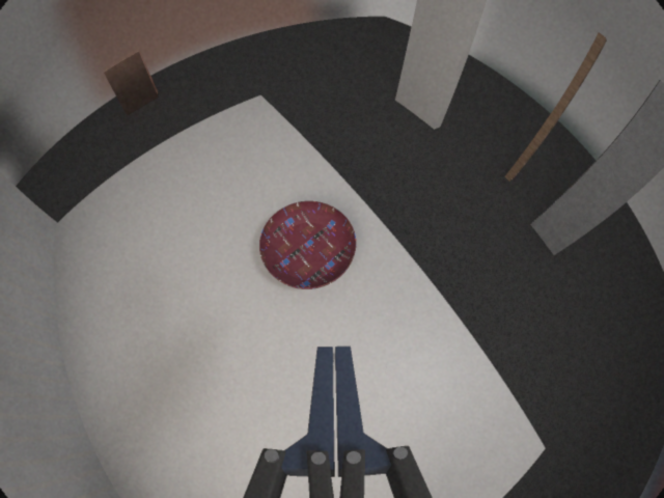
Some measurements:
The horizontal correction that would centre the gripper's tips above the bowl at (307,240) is 19.1 cm.
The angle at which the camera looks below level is 65°.
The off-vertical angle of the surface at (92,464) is 0°.
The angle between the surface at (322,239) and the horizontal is 0°.
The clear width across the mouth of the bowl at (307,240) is 16.2 cm.
